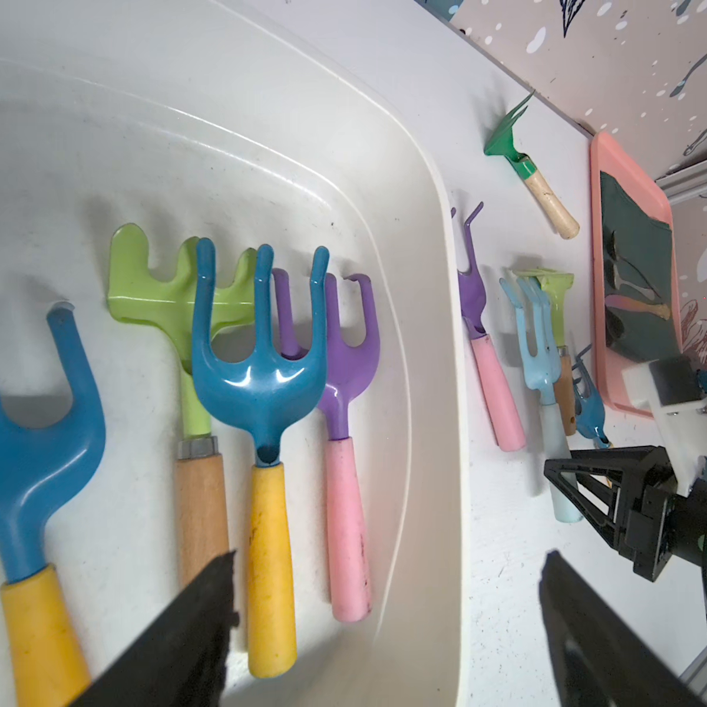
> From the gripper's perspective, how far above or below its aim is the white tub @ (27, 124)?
up: 9.1 centimetres
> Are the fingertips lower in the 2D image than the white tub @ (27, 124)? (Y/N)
Y
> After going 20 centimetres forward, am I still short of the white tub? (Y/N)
N
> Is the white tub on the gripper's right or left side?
left
